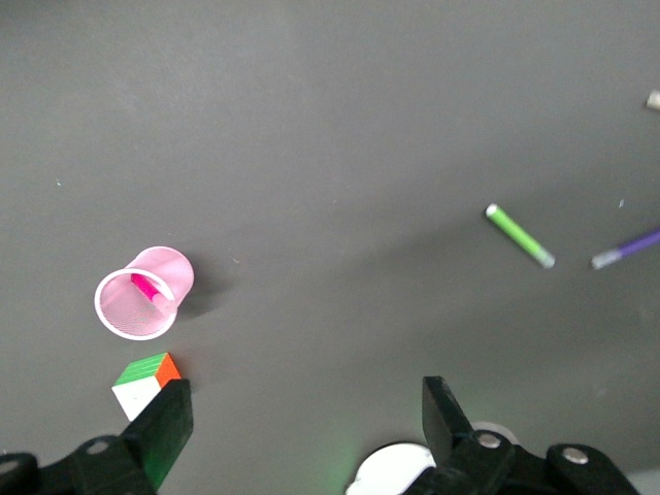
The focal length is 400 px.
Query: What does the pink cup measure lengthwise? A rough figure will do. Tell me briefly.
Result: close to 12 centimeters
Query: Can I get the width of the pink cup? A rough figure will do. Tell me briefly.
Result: roughly 8 centimeters
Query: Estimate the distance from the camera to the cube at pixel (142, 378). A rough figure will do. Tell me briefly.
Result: Somewhere near 53 centimeters.
